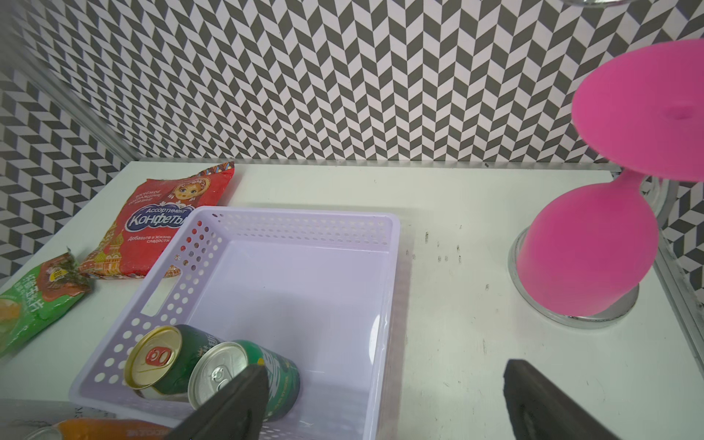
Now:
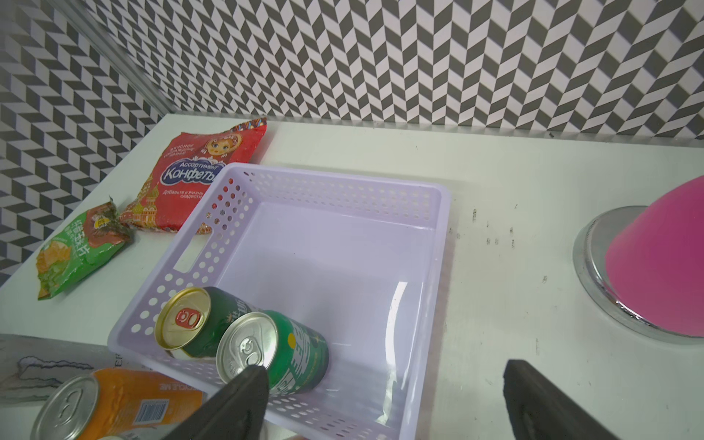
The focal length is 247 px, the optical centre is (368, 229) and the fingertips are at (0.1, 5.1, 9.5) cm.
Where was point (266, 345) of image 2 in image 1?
[236, 371]
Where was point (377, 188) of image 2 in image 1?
[338, 220]
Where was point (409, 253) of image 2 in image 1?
[368, 276]
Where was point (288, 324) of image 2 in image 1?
[258, 350]
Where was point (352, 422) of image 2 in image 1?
out of view
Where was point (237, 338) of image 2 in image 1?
[208, 368]
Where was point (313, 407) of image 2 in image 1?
[286, 432]
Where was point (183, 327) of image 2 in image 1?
[154, 366]
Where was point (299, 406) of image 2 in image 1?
[272, 431]
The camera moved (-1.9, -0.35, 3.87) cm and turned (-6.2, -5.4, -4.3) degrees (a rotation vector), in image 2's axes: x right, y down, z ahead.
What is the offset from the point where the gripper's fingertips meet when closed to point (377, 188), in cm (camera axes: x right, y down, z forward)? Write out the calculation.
Match in image 1: (338, 220)
Lens distortion: small
With the camera's turn undone = (338, 220) rotated by (6.2, 5.4, 4.3) degrees = (363, 192)
Shift in x = 363 - 377 = -14 px
Pixels from centre = 363 - 368 = -5 px
Depth = (focal length * move right - pixels from centre * move ahead) / shift = (247 * (-1.9) - (-5) * 3.87) / (-14) = (-469.3 - (-19.35)) / (-14) = -449.95 / (-14) = 32.1 cm
Right of the camera ≈ 1.2 cm
Down from the camera ≈ -5.0 cm
Offset = (right, down, depth) - fingertips = (1.2, -5.0, 32.1) - (0.1, 5.1, 9.5) = (1.1, -10.1, 22.6) cm
Is that point where the fingertips would close? no
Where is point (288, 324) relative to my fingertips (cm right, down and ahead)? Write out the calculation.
Match in image 1: (258, 350)
Lens distortion: small, but non-square pixels can throw off triangulation
Estimated depth ≈ 22.3 cm
Right of the camera ≈ -7.3 cm
Down from the camera ≈ 8.1 cm
Offset = (right, down, depth) - fingertips = (-7.3, 8.1, 22.3) - (0.1, 5.1, 9.5) = (-7.4, 3.0, 12.8) cm
Is that point where the fingertips would close? no
